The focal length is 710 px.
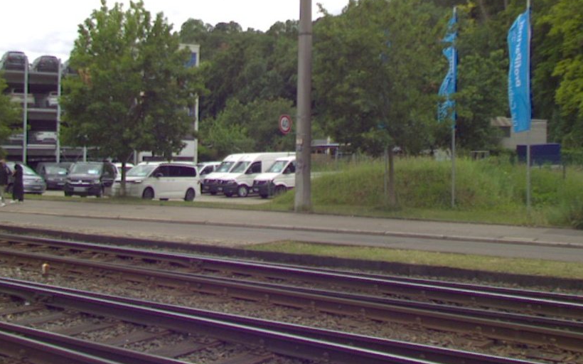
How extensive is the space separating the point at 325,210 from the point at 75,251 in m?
13.9

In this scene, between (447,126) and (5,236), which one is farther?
(447,126)

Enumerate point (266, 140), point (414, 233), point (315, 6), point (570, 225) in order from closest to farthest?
point (414, 233) < point (570, 225) < point (315, 6) < point (266, 140)

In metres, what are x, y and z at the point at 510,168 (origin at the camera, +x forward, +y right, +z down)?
(30.60, 9.06, -0.56)

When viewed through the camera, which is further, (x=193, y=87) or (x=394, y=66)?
(x=193, y=87)

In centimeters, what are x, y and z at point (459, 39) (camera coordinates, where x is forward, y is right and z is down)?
(2313, 534, -445)

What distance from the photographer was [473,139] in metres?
40.3

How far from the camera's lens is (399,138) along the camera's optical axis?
930 inches

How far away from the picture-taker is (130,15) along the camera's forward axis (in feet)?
99.4

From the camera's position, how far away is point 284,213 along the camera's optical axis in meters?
23.9

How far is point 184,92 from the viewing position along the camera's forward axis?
29.3m

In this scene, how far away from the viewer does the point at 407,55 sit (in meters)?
21.4

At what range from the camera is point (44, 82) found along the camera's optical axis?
5441 cm

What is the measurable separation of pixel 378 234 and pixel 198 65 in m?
14.4

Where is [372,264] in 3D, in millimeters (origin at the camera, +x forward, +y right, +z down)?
(10275, 1121, 1118)

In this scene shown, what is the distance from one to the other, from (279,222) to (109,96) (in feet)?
34.0

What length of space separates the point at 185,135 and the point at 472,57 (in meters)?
17.3

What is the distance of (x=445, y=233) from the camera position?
61.7 feet

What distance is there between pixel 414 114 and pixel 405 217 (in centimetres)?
396

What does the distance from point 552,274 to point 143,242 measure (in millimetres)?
6664

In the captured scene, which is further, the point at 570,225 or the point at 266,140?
the point at 266,140

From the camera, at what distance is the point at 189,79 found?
30317mm

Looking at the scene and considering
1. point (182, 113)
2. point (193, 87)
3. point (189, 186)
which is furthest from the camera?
point (189, 186)
